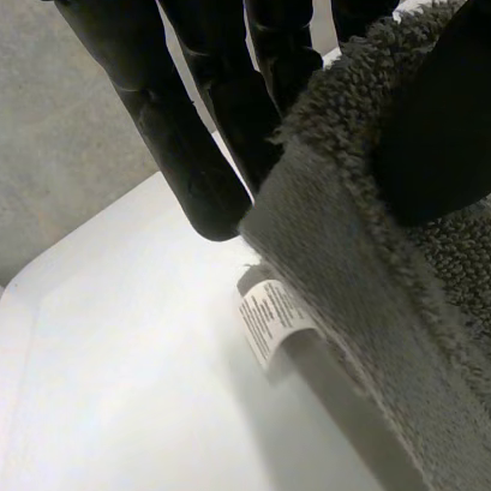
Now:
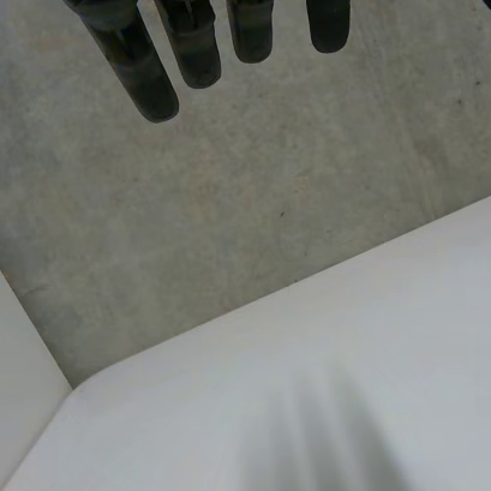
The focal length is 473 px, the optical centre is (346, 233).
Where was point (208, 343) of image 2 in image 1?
[143, 205]
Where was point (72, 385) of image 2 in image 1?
[3, 284]
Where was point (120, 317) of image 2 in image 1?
[32, 201]
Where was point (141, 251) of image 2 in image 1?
[31, 121]
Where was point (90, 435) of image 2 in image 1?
[46, 314]
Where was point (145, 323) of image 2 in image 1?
[64, 202]
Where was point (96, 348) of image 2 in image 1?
[15, 241]
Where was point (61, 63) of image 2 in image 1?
out of view
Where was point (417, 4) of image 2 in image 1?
out of view
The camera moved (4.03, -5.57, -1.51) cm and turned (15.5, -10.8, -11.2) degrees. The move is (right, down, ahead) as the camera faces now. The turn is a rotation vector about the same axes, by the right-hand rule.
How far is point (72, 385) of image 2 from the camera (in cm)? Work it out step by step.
In image 1: (3, 284)
Lens distortion: too large to triangulate
Depth ≈ 65.0 cm
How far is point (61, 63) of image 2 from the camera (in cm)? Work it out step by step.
In image 1: out of view, so can't triangulate
Depth ≈ 58.3 cm
